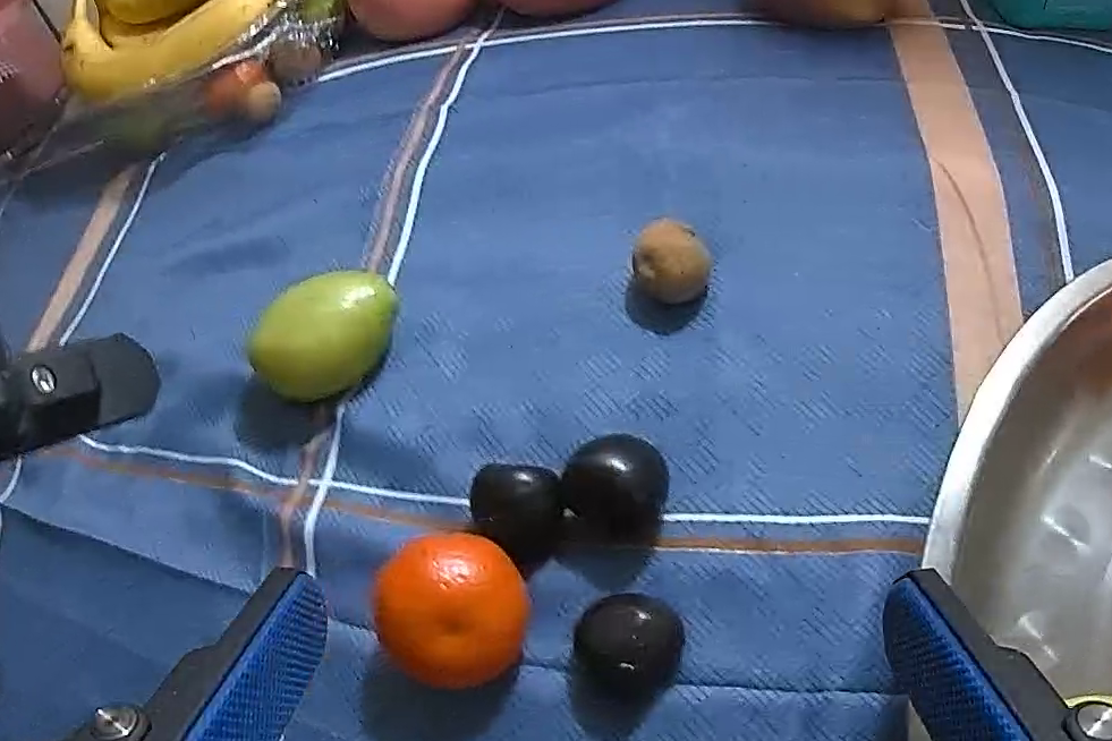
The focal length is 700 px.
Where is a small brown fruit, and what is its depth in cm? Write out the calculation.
Location: (669, 263)
Edge pixels: (662, 302), (682, 222)
Size in pixels = sqrt((682 - 662)^2 + (302 - 222)^2) = 82 px
True size ≈ 2.5 cm
Depth = focal length * true size / size in pixels = 700 * 2.5 / 82 = 21.3 cm
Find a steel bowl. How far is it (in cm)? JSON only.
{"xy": [1103, 529], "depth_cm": 15.3}
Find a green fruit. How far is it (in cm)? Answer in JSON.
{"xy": [322, 334], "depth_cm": 20.6}
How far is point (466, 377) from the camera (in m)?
0.218
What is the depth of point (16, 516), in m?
0.235
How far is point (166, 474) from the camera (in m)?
0.225
